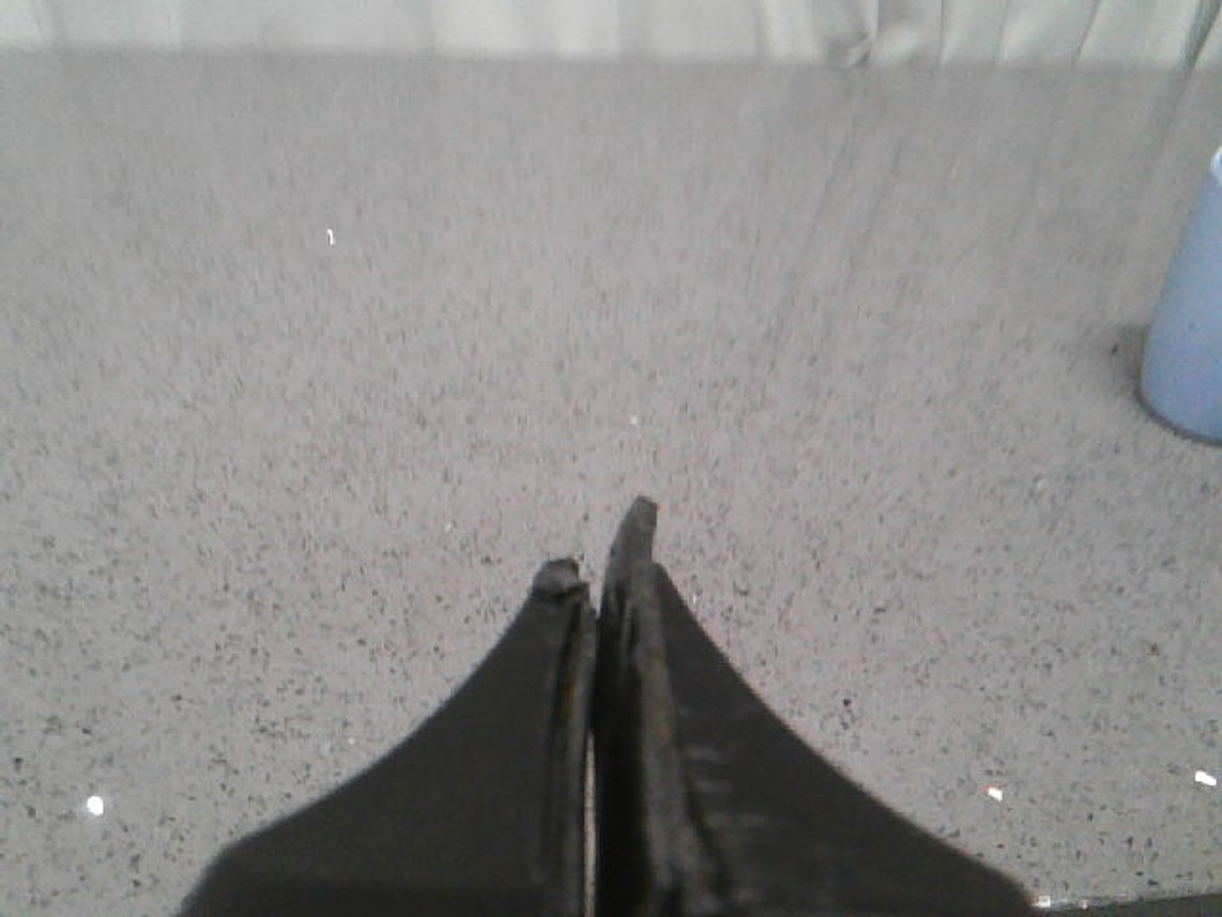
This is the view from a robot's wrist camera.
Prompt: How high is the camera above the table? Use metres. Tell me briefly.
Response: The lens's height over the table is 0.250 m.

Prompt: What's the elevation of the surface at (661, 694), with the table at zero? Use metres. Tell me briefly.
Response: Relative to the table, the height of the surface at (661, 694) is 0.176 m.

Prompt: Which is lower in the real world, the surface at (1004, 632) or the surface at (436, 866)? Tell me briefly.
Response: Of the surface at (1004, 632) and the surface at (436, 866), the surface at (1004, 632) is lower.

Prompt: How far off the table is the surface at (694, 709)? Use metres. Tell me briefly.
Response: The surface at (694, 709) is 0.178 m above the table.

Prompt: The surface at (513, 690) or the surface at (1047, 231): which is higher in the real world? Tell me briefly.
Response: Of the surface at (513, 690) and the surface at (1047, 231), the surface at (513, 690) is higher.

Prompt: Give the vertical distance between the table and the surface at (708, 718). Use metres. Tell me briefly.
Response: The surface at (708, 718) is 0.178 m above the table.

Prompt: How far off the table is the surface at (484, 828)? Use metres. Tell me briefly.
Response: Measured up from the table, the surface at (484, 828) is at 0.189 m.

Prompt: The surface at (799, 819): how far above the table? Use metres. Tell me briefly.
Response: Relative to the table, the height of the surface at (799, 819) is 0.186 m.

